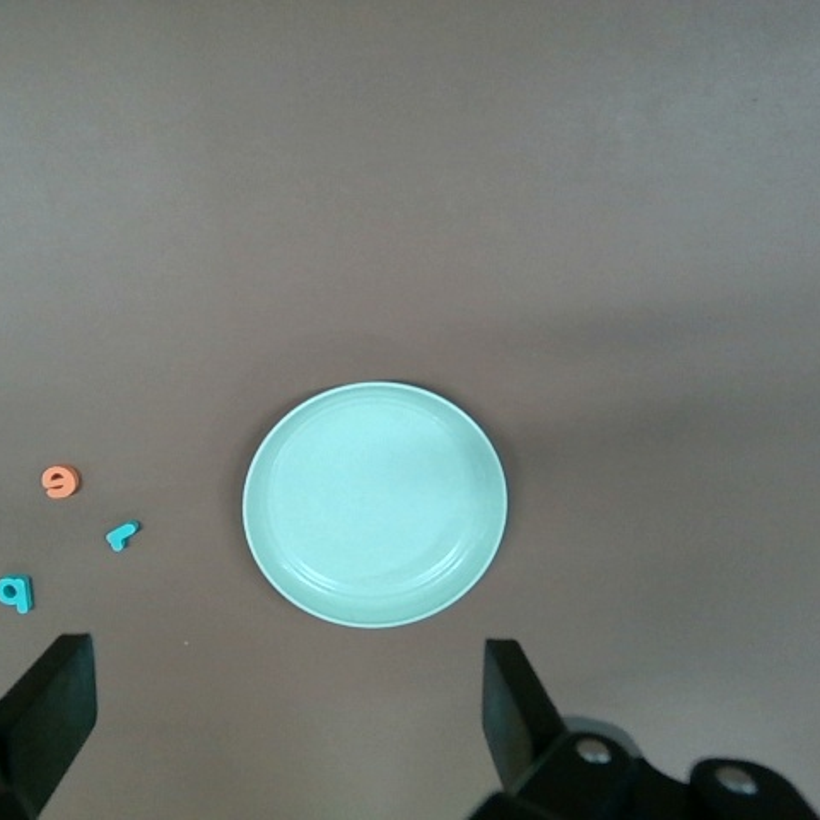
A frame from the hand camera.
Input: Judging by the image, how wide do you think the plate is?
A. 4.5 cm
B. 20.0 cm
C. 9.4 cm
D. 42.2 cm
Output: B. 20.0 cm
